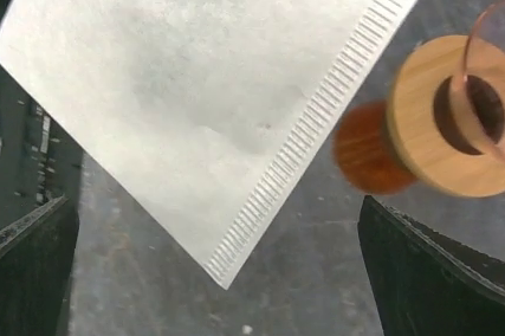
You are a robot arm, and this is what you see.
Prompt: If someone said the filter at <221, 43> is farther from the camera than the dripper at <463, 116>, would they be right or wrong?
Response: Wrong

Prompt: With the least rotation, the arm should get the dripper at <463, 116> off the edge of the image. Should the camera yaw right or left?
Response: Left

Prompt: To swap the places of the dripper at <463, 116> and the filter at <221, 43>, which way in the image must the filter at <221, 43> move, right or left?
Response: Right

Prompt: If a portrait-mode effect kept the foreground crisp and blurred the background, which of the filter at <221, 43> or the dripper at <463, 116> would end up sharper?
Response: The filter

